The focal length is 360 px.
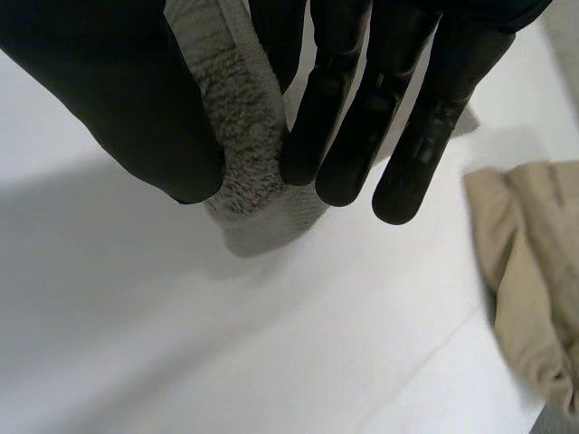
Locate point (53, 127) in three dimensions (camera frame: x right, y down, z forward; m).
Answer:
(-0.112, -0.042, 0.170)

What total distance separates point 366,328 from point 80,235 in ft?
0.612

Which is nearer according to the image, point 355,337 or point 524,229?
point 355,337

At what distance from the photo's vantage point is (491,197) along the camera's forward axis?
12.98 inches

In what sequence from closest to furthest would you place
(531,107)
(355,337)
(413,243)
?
(355,337) → (413,243) → (531,107)

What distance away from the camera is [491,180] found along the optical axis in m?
0.340

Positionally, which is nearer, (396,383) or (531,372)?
(396,383)

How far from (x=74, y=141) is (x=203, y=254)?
0.085 meters

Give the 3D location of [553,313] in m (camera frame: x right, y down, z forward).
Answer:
(0.230, 0.086, 0.305)

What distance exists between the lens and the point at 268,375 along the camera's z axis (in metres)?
0.203

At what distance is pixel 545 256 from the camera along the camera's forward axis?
0.306 m

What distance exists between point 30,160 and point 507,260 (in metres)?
0.352

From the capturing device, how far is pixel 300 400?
0.211 meters

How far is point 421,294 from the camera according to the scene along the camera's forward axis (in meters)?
0.284

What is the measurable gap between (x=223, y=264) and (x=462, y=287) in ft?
0.737

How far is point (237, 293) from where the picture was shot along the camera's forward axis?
0.666 feet

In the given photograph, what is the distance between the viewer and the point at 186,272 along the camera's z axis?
19.0 centimetres

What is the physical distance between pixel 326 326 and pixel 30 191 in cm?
17.9

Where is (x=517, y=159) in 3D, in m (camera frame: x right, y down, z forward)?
(0.274, -0.065, 0.418)

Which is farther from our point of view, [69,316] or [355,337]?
[355,337]

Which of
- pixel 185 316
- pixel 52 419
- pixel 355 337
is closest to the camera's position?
pixel 52 419

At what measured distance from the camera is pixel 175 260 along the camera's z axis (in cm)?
18.8

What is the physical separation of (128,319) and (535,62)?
2.052 ft
